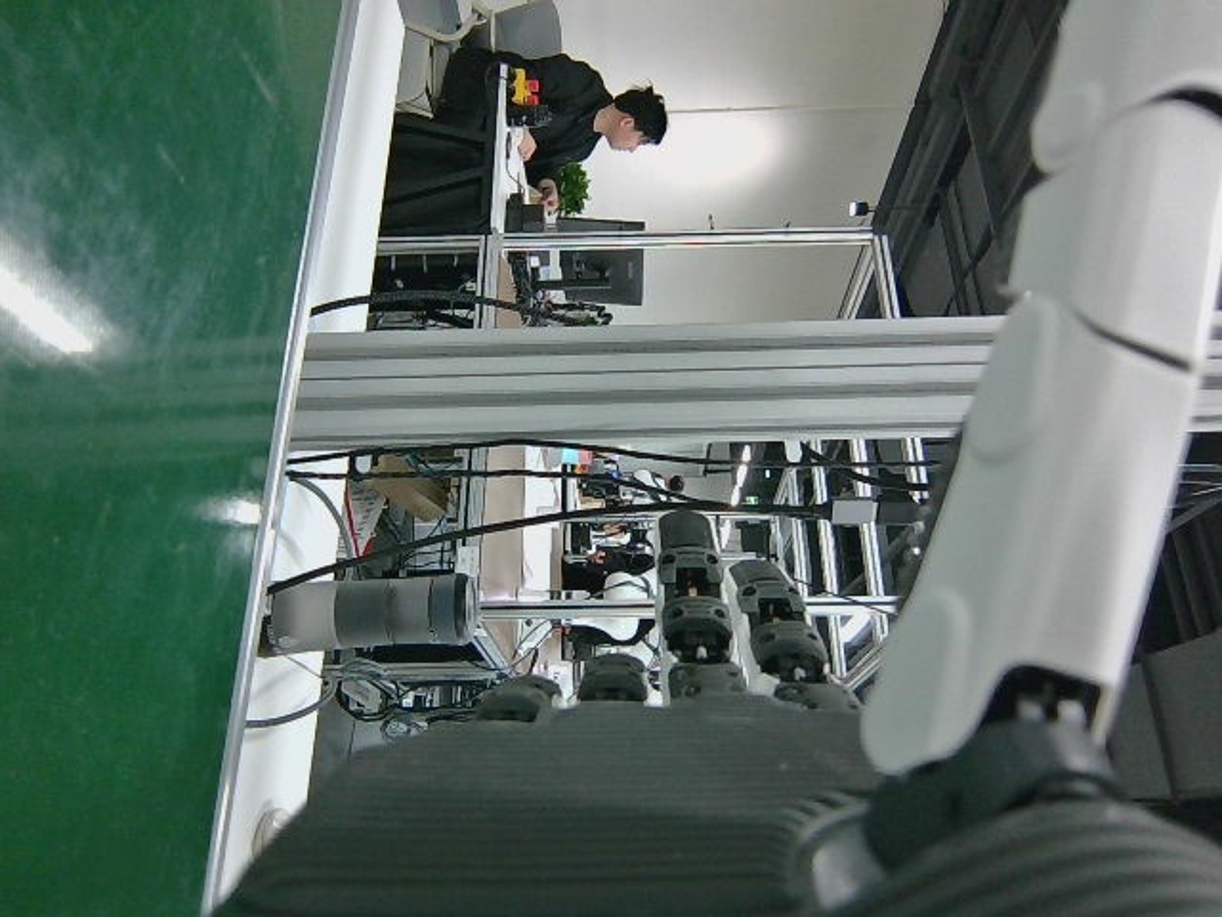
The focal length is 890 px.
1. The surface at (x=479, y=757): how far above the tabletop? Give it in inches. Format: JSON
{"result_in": 4.1}
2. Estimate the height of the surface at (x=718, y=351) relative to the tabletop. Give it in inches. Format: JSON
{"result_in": 6.8}
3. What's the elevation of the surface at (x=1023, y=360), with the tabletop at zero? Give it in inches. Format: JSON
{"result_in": 5.9}
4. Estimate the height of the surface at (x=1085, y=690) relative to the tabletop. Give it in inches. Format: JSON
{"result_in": 6.0}
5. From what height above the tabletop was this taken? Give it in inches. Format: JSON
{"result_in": 4.7}
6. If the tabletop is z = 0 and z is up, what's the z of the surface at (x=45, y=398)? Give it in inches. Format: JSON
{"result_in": 0.0}
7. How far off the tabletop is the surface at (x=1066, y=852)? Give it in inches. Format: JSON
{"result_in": 5.9}
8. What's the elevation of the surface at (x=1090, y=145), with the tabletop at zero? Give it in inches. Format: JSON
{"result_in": 6.2}
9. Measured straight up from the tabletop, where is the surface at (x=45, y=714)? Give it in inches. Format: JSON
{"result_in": 0.0}
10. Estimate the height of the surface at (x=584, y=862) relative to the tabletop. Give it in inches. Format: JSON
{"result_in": 4.6}
